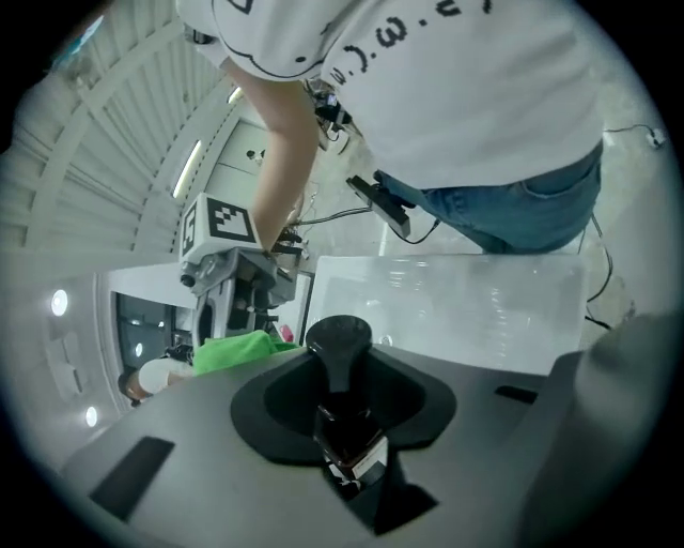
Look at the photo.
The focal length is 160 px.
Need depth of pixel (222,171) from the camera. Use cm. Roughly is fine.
367
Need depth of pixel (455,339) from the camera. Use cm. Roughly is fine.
24
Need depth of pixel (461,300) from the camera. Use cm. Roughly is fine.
25
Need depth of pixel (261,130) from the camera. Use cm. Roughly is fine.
394
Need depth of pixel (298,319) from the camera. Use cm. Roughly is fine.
75
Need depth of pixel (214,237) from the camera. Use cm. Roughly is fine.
12
